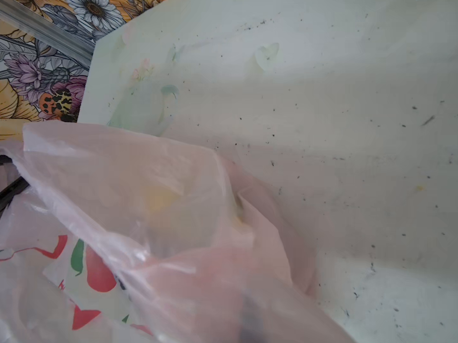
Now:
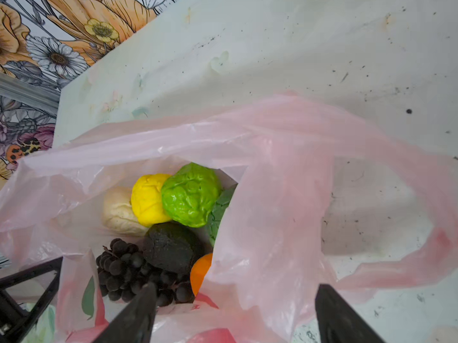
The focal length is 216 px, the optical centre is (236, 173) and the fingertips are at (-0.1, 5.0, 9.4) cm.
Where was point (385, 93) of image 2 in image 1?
out of view
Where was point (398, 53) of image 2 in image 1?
out of view
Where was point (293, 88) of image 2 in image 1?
[352, 115]
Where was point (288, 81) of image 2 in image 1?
[348, 104]
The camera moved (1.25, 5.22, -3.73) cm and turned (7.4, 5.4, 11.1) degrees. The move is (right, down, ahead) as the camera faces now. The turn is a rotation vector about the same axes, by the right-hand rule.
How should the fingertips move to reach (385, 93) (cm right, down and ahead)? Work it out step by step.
Match in image 1: out of view, so can't triangulate
Depth: about 20.4 cm
Right of the camera: about 14.2 cm
Down from the camera: about -7.2 cm
Offset = (right, down, depth) - fingertips = (14.2, -7.2, 20.4) - (-0.1, 5.0, 9.4) = (14.3, -12.2, 11.0) cm
If I closed now, would that point be between the fingertips? no
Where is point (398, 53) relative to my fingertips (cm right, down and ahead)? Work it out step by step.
Match in image 1: out of view, so can't triangulate
Depth: about 20.5 cm
Right of the camera: about 15.4 cm
Down from the camera: about -10.8 cm
Offset = (right, down, depth) - fingertips = (15.4, -10.8, 20.5) - (-0.1, 5.0, 9.4) = (15.5, -15.8, 11.1) cm
If I closed now, would that point be between the fingertips? no
